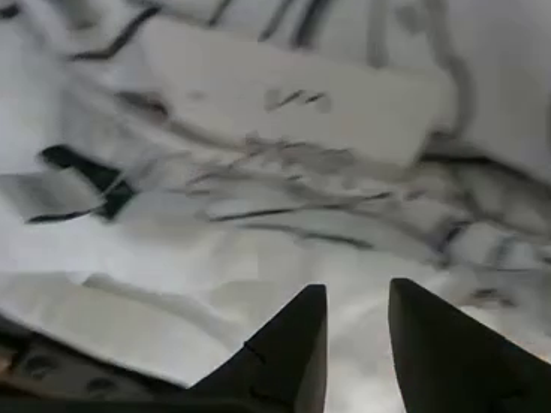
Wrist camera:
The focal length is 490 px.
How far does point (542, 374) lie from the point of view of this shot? Approximately 60 mm.
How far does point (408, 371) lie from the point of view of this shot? Approximately 87 mm.
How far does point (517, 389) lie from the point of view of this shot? Approximately 56 mm.
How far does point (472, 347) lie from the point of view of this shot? Approximately 68 mm.
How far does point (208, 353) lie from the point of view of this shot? Approximately 181 mm.
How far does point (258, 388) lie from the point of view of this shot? Approximately 60 mm.
